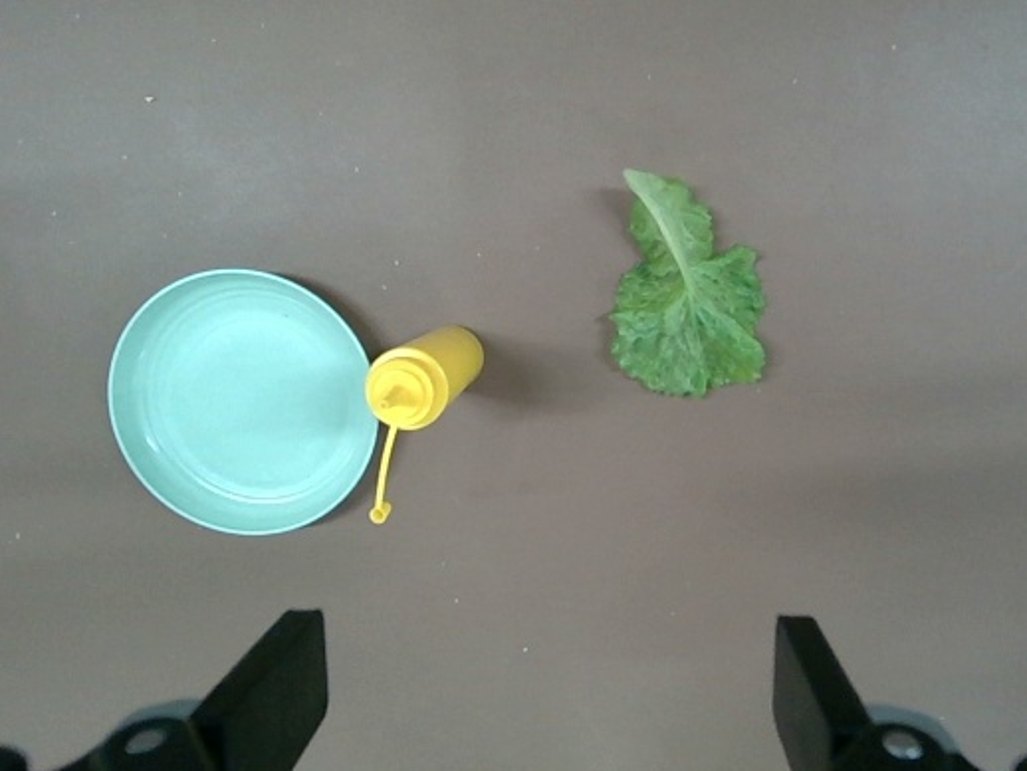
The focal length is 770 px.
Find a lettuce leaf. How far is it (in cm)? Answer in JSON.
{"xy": [688, 310], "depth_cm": 54.6}
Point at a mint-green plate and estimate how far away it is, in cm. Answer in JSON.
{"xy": [242, 421], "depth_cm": 57.6}
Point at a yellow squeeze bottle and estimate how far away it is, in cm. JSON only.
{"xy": [419, 375], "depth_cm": 42.3}
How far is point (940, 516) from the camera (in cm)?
58.7
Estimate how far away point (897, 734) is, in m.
0.11
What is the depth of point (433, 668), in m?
0.61
